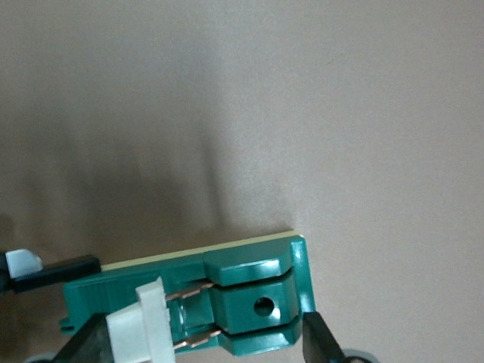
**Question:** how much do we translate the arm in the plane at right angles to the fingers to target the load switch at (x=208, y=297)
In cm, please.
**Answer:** 0.2 centimeters right and 1.8 centimeters up.

